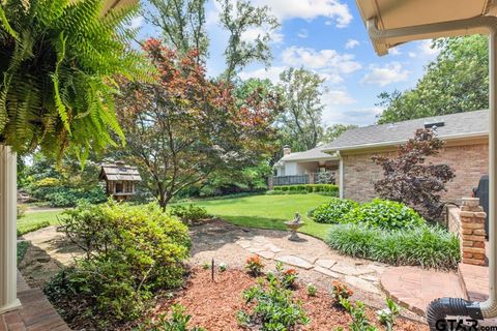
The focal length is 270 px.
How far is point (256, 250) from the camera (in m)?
5.30
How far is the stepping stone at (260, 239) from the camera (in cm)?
618.0
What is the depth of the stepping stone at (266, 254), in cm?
496.9
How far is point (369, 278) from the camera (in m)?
3.92
